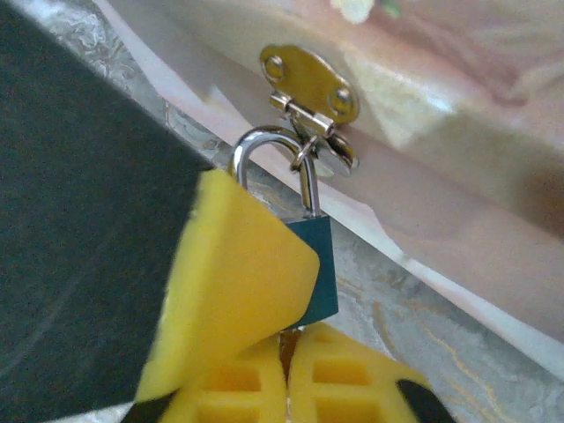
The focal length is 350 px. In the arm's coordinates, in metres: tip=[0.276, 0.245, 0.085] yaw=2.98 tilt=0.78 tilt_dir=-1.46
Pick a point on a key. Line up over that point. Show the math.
Key: at (285, 342)
Where the gripper would land: (287, 341)
Offset right in the image ≈ 0.003 m
Offset up in the image ≈ 0.000 m
Image right, in the arm's axes = (cos(yaw), sin(yaw)) = (cos(2.98), sin(2.98)) = (-0.987, 0.161)
Image up, in the arm's axes = (-sin(yaw), cos(yaw)) = (-0.161, -0.987)
Move = offset right · image right + offset up · image up = 0.003 · (-0.987, 0.161) + 0.000 · (-0.161, -0.987) = (-0.003, 0.000) m
New position = tip + move = (0.276, 0.245) + (-0.003, 0.000) = (0.273, 0.245) m
Length of the move = √((-0.003)² + 0.000²) = 0.003 m
Lined up already (within 0.02 m)? 0.003 < 0.02, so yes
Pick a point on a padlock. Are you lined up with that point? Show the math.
Padlock: at (322, 264)
Where the gripper would land: (287, 341)
Offset right in the image ≈ 0.012 m
Offset up in the image ≈ 0.018 m
Image right, in the arm's axes = (cos(yaw), sin(yaw)) = (cos(2.98), sin(2.98)) = (-0.987, 0.161)
Image up, in the arm's axes = (-sin(yaw), cos(yaw)) = (-0.161, -0.987)
Move = offset right · image right + offset up · image up = 0.012 · (-0.987, 0.161) + 0.018 · (-0.161, -0.987) = (-0.015, -0.016) m
New position = tip + move = (0.276, 0.245) + (-0.015, -0.016) = (0.261, 0.229) m
Length of the move = √((-0.015)² + (-0.016)²) = 0.022 m
Lined up (within 0.02 m)? 0.022 ≥ 0.02, so no
